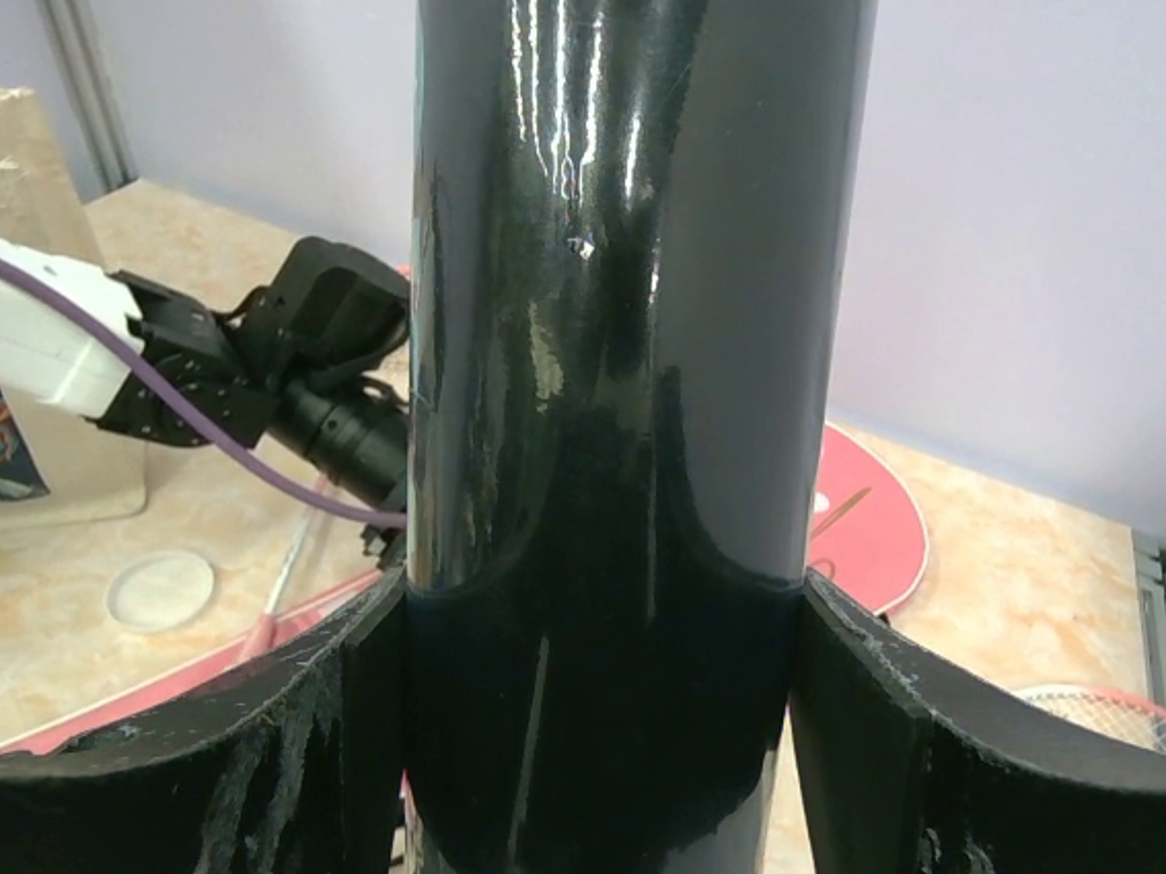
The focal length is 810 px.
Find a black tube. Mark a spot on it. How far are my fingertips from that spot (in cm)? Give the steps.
Where the fingertips would meet: at (606, 585), depth ~ 14.9 cm
Black tube: at (638, 140), depth ~ 9.0 cm
Forward = object depth - fingertip depth = 9.0 - 14.9 = -5.9 cm
Right of the fingertips ~ 0.5 cm
Down from the fingertips ~ -5.8 cm
Straight-line distance = sqrt(forward**2 + right**2 + down**2) = sqrt((-5.9)**2 + 0.5**2 + (-5.8)**2) = 8.3 cm
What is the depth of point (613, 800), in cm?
11.1
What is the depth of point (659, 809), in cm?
11.2
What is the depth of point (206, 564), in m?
0.559
